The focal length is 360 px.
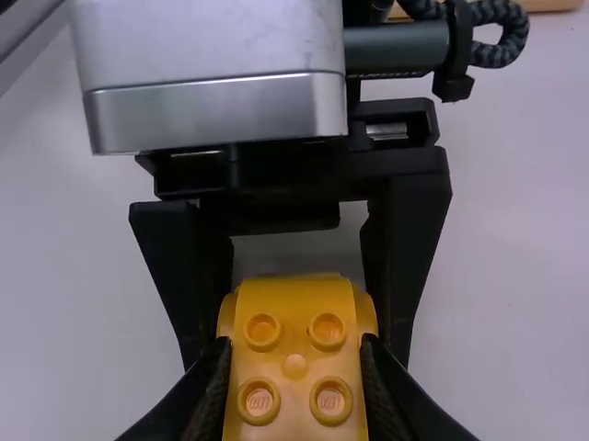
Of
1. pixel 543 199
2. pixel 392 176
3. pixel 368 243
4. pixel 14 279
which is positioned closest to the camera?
pixel 392 176

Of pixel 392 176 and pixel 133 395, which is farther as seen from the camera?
pixel 133 395

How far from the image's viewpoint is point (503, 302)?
15.5cm

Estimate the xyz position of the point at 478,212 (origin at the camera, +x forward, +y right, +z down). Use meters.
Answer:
(0.188, 0.095, -0.006)

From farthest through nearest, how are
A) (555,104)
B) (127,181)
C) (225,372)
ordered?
1. (555,104)
2. (127,181)
3. (225,372)

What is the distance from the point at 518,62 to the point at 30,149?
14.38 inches

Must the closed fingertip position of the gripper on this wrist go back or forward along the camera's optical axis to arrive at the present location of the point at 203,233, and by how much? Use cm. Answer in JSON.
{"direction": "forward", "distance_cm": 2.1}

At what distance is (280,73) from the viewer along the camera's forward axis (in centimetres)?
6.2

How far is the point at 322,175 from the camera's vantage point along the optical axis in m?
0.107

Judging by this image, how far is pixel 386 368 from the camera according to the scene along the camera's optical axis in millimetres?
74

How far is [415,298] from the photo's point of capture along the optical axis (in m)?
0.113

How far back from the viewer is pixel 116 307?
0.160 meters

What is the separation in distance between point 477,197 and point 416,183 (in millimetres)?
110

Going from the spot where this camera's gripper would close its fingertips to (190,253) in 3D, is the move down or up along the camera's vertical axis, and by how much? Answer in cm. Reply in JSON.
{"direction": "up", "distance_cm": 2.6}

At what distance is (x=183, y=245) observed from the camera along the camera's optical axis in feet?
0.358

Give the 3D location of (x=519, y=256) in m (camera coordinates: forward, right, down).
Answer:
(0.170, 0.106, 0.015)

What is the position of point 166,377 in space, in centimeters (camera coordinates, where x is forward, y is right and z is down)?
(14.0, -5.1, 6.0)

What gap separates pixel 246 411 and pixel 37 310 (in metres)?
0.130

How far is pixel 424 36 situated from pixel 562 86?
25.4cm

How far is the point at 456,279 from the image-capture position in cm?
16.3

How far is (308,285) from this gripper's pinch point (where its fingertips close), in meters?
0.020

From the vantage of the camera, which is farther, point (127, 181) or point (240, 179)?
point (127, 181)

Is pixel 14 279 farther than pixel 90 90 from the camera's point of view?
Yes

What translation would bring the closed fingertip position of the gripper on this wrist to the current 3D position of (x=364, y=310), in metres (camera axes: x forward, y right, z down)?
(0.009, 0.019, -0.010)

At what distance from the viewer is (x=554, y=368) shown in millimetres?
137

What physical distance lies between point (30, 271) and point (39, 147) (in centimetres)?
10.6

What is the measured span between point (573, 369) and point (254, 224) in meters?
0.137
